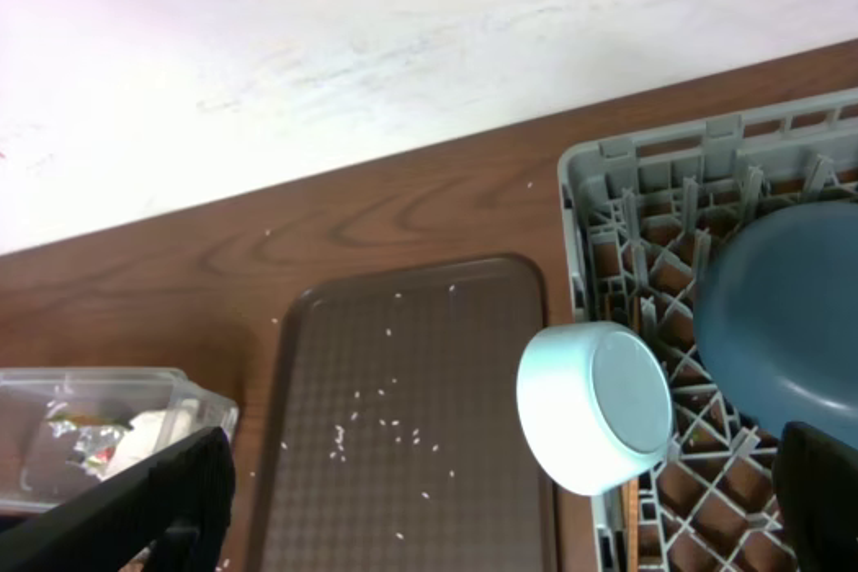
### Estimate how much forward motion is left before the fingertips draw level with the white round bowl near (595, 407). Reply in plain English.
187 mm or so.

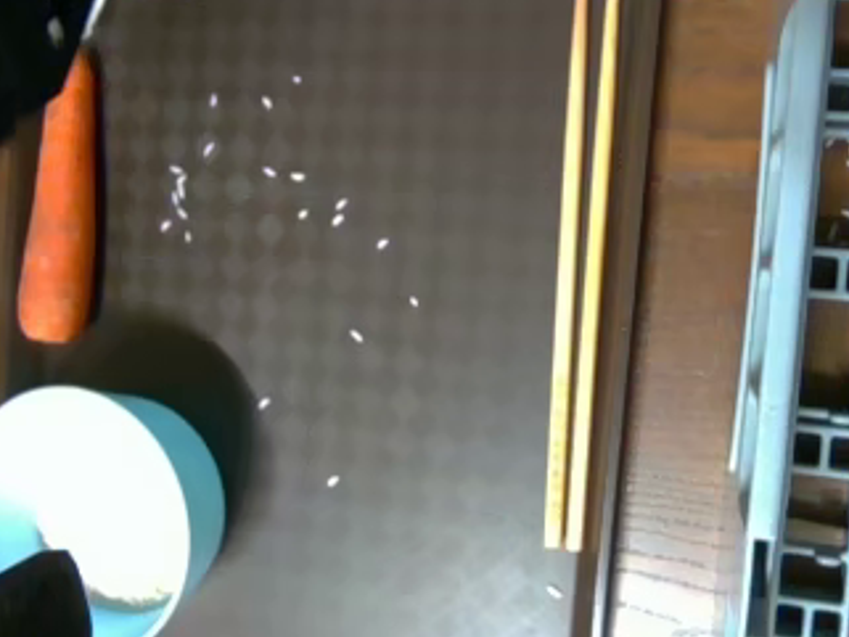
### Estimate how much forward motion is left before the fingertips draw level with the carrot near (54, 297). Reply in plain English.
281 mm or so.

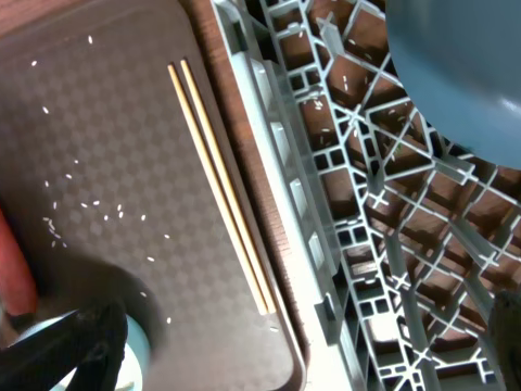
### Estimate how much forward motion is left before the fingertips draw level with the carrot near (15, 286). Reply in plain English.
205 mm or so.

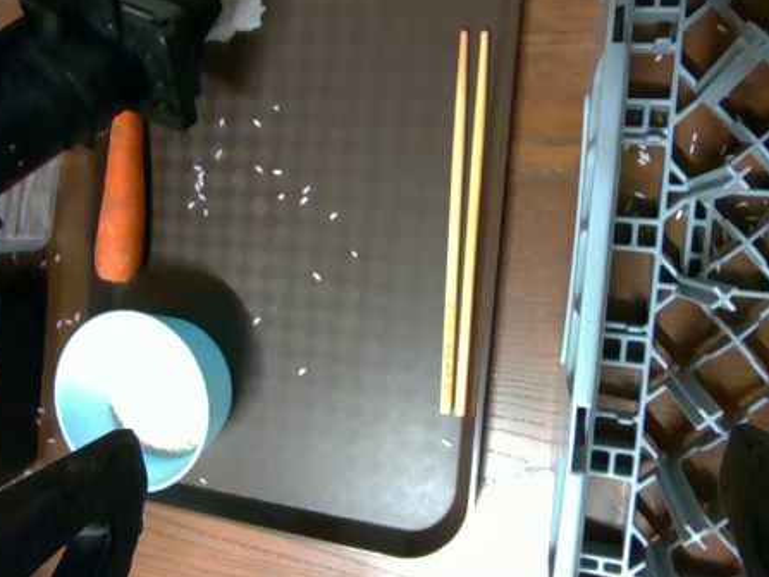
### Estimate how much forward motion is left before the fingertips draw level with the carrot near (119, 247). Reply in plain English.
283 mm or so.

